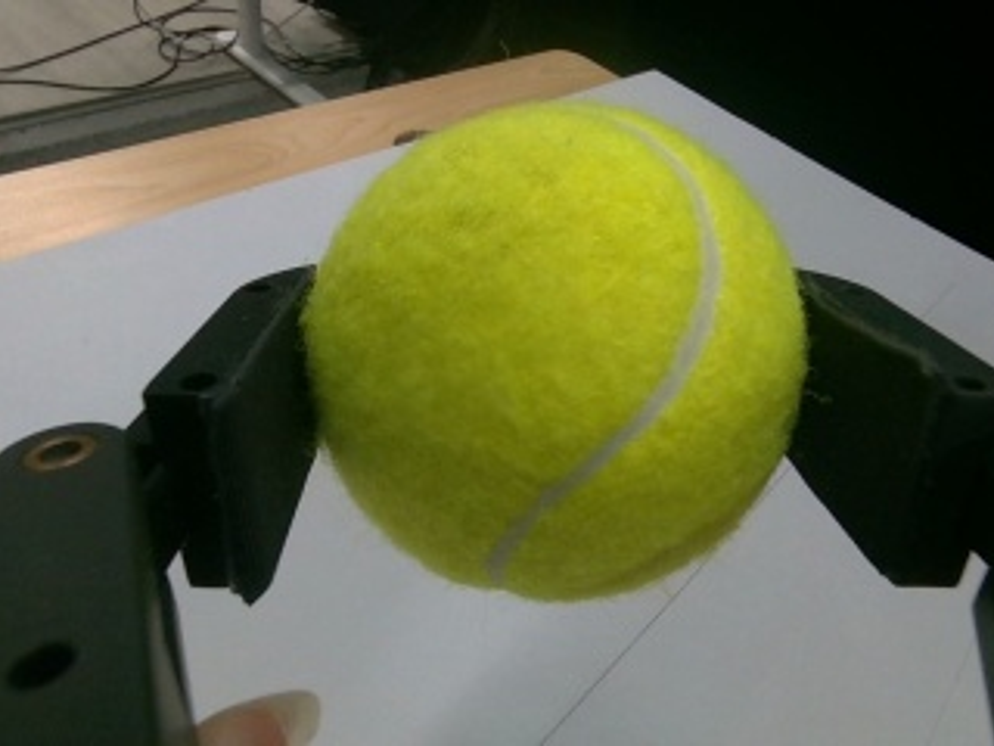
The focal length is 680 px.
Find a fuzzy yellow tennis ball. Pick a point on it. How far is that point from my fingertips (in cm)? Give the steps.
Where the fingertips would meet: pixel (532, 344), depth ≈ 10.8 cm
Fuzzy yellow tennis ball: pixel (554, 321), depth ≈ 7.5 cm
Forward = object depth - fingertip depth = 7.5 - 10.8 = -3.3 cm
Right of the fingertips ≈ 0.1 cm
Down from the fingertips ≈ -0.1 cm
Straight-line distance = √(forward² + right² + down²) = √((-3.3)² + 0.1² + (-0.1)²) = 3.3 cm
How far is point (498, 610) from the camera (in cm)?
23.3
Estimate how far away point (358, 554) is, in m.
0.236
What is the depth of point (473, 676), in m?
0.216
